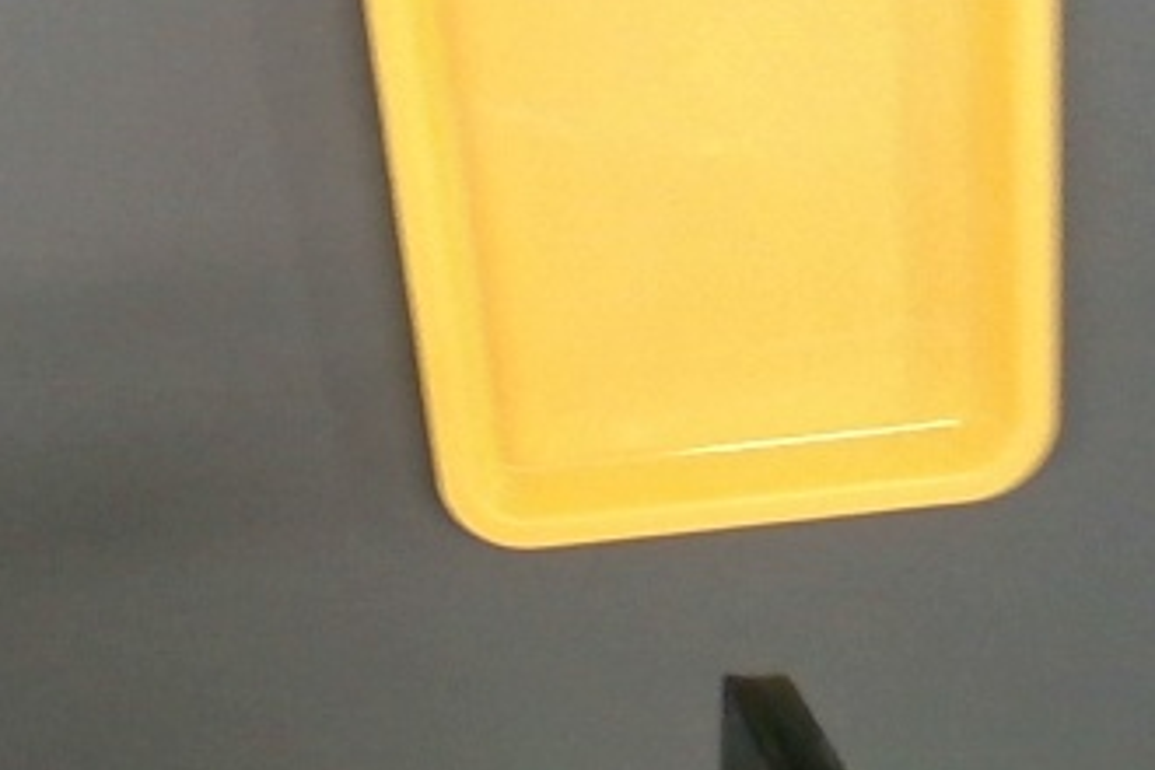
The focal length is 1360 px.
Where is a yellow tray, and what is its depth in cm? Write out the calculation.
Position in the image: (712, 134)
Endpoints: (389, 179), (1062, 85)
Apparent size = √((1062 − 389)² + (179 − 85)²) = 680 px
Real size ≈ 27.3 cm
Depth = focal length × real size ÷ apparent size = 1360 × 27.3 ÷ 680 = 54.6 cm
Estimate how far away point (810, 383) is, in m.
0.61
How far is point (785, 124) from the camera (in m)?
0.57
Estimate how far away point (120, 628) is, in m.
0.67
